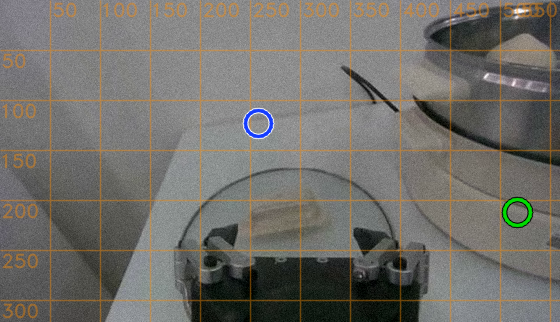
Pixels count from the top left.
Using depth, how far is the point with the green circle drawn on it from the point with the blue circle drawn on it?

18.9 inches.

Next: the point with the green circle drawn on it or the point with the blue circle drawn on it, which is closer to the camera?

The point with the green circle drawn on it.

